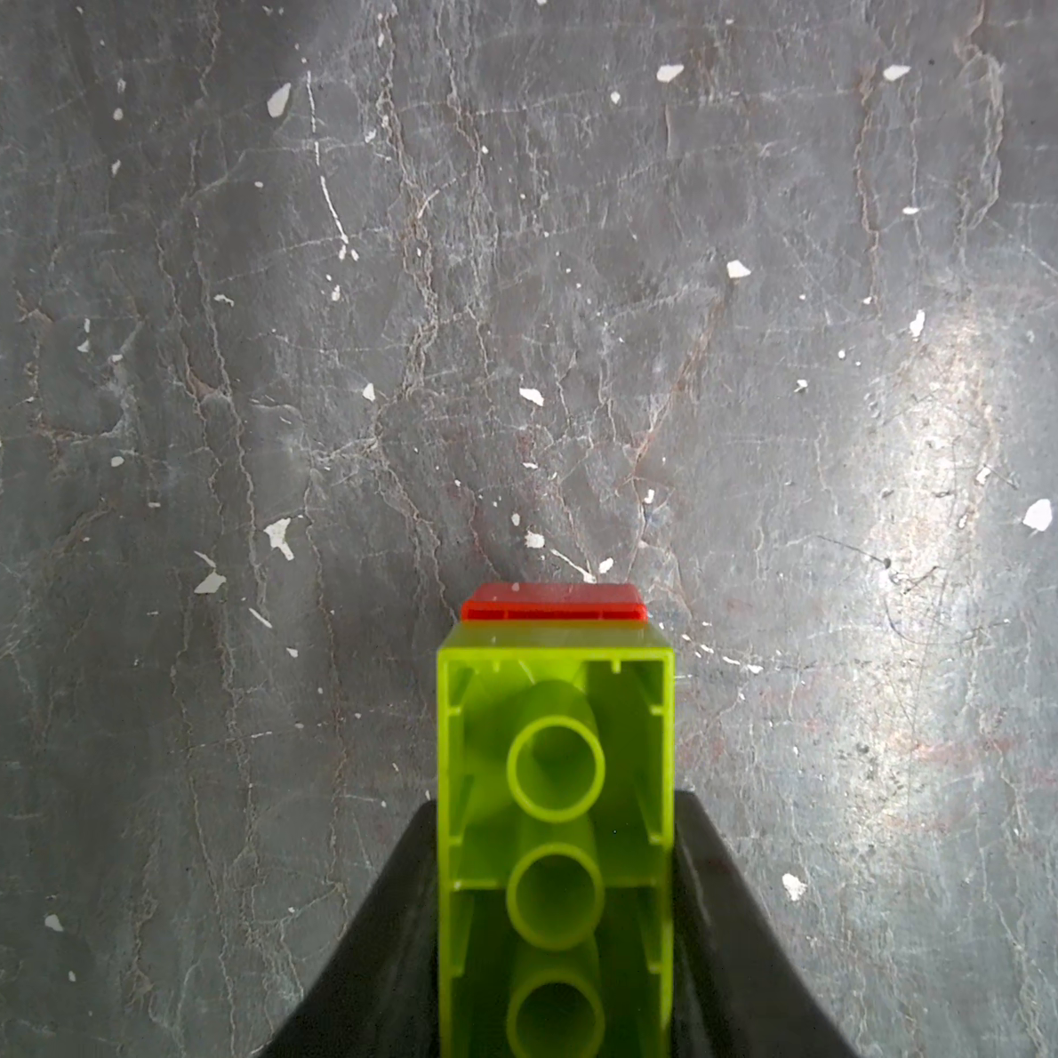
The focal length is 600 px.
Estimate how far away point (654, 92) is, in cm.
15.4
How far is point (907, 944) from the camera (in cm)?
16.1
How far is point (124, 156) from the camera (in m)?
0.166
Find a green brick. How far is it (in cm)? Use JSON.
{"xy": [556, 693], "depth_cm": 8.1}
